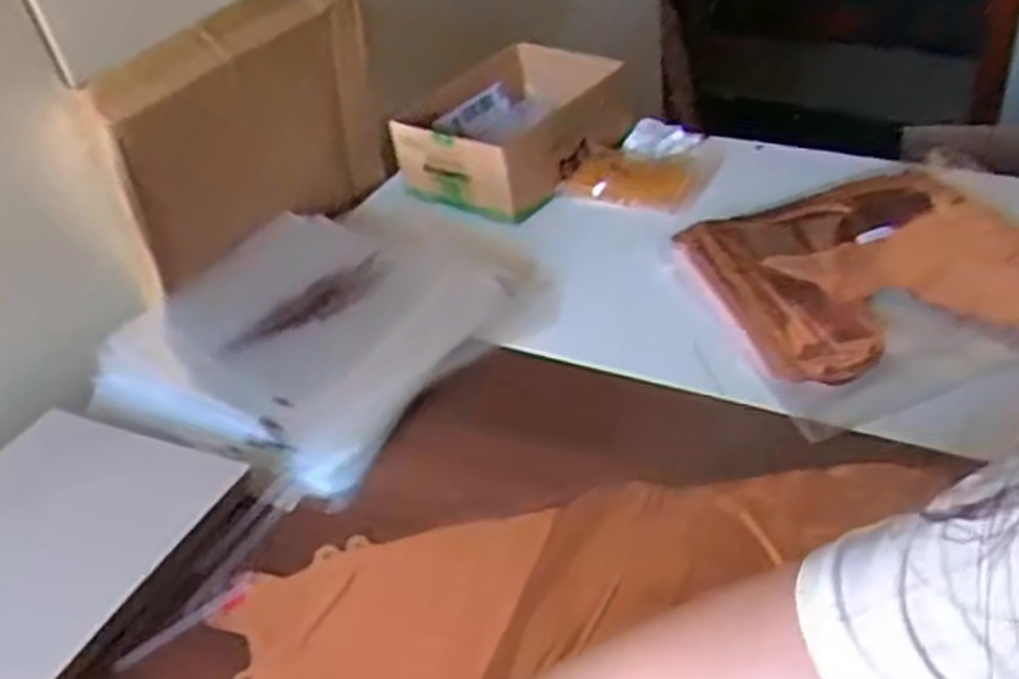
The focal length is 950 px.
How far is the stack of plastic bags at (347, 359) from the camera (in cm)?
70.5
